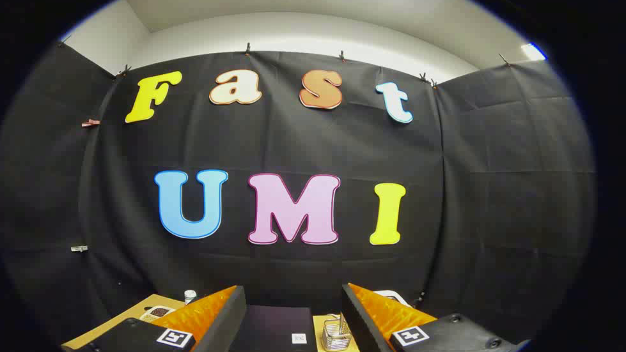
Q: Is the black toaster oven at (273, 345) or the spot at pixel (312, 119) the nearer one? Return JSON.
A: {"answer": "black toaster oven at (273, 345)"}
